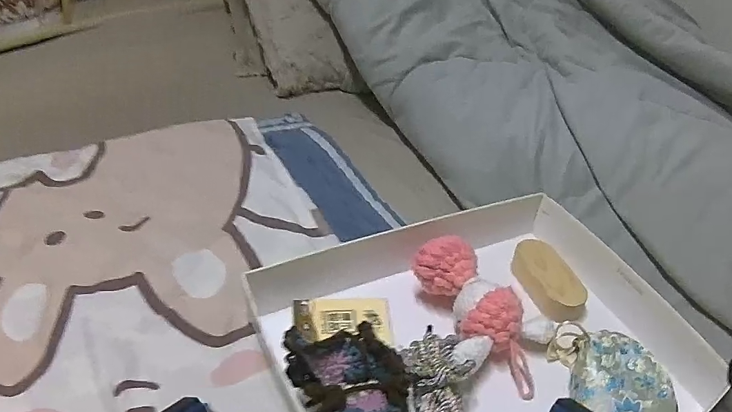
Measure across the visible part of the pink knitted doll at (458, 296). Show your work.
Real size ≈ 12.0 cm
Edges: (415, 255), (526, 359)
Size in the image = √((526 - 415)² + (359 - 255)²) = 152 px
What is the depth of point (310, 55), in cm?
74.4
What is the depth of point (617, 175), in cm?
46.6
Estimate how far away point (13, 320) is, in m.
0.36
